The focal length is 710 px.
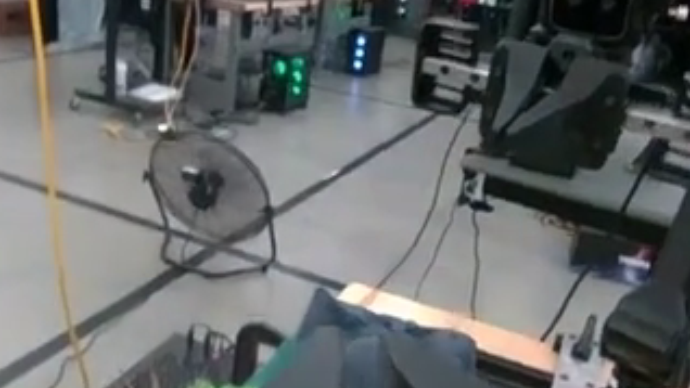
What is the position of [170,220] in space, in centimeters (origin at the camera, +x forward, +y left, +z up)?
(327.3, 83.3, -12.5)

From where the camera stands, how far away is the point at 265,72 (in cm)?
540.2

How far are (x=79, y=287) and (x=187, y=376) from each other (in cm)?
158.3

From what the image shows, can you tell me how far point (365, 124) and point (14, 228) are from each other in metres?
3.019

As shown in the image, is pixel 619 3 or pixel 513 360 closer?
pixel 619 3

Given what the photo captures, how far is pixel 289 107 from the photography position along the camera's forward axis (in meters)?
5.493

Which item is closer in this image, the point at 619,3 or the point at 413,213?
the point at 619,3

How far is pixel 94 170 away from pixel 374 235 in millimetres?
1585

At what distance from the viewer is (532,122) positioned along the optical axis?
1.195 feet

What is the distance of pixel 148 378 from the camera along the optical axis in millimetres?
1189

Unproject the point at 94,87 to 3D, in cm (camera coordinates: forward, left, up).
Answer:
(505.1, 184.5, 77.9)

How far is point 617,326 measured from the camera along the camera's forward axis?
2.521 feet

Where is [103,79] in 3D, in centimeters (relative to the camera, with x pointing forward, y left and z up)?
(509.1, 179.3, 84.7)

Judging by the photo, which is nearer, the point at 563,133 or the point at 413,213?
the point at 563,133

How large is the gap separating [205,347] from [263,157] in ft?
10.368

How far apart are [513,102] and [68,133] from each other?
430.8 centimetres

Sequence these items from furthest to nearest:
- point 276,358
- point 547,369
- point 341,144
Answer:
point 341,144, point 547,369, point 276,358

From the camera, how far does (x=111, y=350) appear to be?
225.9 centimetres

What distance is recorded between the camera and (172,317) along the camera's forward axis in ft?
8.243

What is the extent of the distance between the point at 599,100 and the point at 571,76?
0.065 feet

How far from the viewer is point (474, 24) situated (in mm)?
434

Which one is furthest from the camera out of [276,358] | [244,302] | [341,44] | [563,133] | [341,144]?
[341,44]

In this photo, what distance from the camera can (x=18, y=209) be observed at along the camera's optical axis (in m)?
3.161
